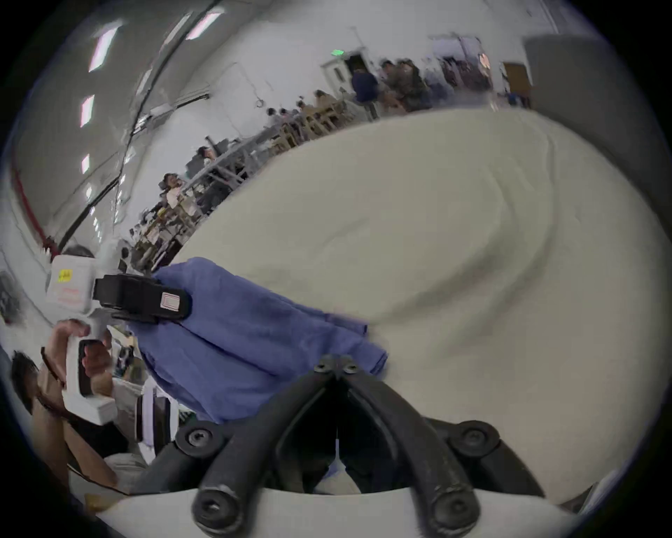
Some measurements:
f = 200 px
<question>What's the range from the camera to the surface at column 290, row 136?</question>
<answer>426.3 centimetres.</answer>
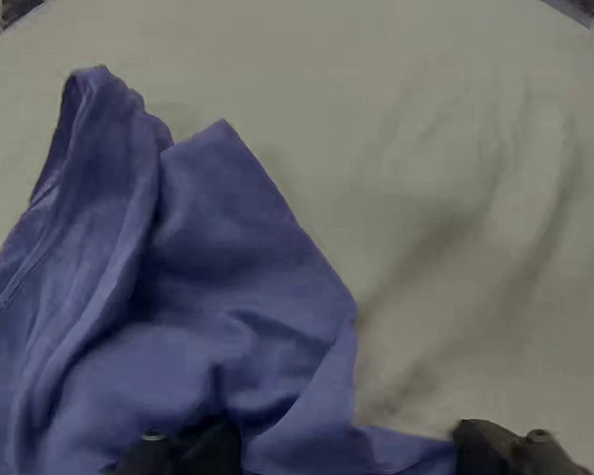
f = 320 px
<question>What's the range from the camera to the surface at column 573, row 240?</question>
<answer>14.2 centimetres.</answer>
